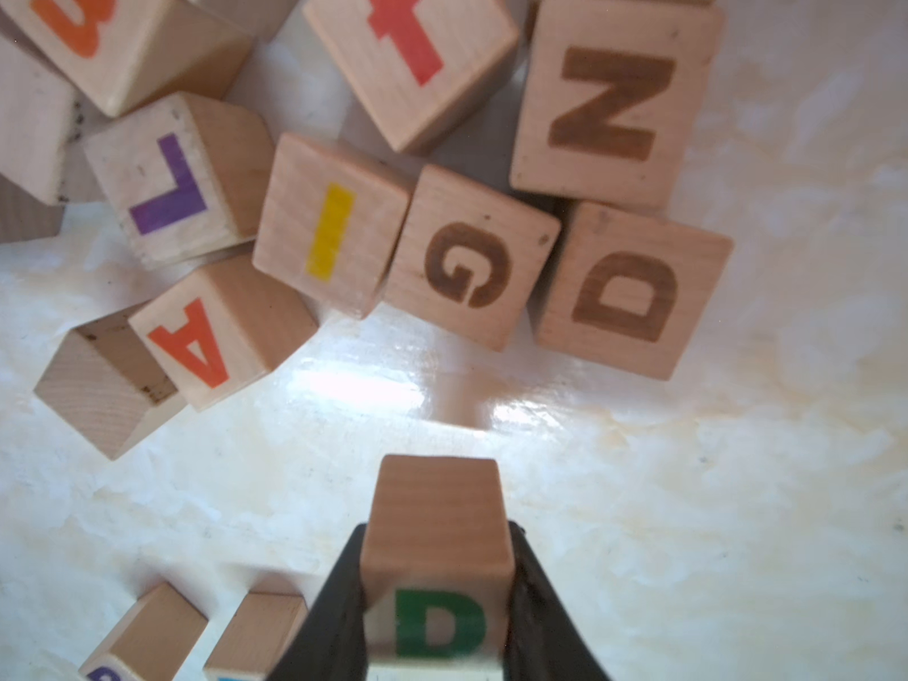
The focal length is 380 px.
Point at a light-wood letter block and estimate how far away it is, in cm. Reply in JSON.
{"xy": [619, 55], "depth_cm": 6.5}
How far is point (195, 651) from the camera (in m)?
0.20
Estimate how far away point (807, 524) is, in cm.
12.1
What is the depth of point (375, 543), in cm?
7.4
